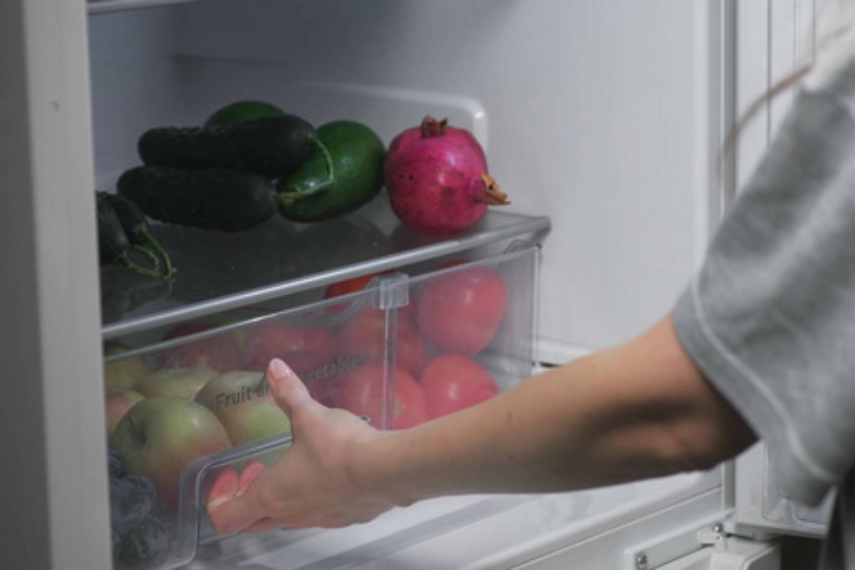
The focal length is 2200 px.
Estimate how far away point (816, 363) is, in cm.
98.9
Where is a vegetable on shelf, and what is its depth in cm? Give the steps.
Location: (234, 145)
Endpoints: (137, 149), (318, 145)
Apparent span = √((318 − 137)² + (149 − 145)²) = 181 px
Real span ≈ 13.4 cm
Distance from the camera = focal length × real span ÷ apparent span = 2200 × 13.4 ÷ 181 = 162.9 cm
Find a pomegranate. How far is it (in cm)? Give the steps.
Location: (439, 179)
Endpoints: (401, 133), (475, 223)
Apparent span = √((475 − 401)² + (223 − 133)²) = 117 px
Real span ≈ 8.6 cm
Distance from the camera = focal length × real span ÷ apparent span = 2200 × 8.6 ÷ 117 = 161.7 cm
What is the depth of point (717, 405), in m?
1.03
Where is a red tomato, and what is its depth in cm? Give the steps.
Location: (373, 396)
Endpoints: (337, 382), (426, 409)
Apparent span = √((426 − 337)² + (409 − 382)²) = 93 px
Real span ≈ 6.7 cm
Distance from the camera = focal length × real span ÷ apparent span = 2200 × 6.7 ÷ 93 = 158.5 cm
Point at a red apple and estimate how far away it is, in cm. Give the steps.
Location: (168, 441)
Endpoints: (126, 462), (215, 417)
Apparent span = √((215 − 126)² + (462 − 417)²) = 100 px
Real span ≈ 6.6 cm
Distance from the camera = focal length × real span ÷ apparent span = 2200 × 6.6 ÷ 100 = 145.2 cm
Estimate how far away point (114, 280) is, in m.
1.54
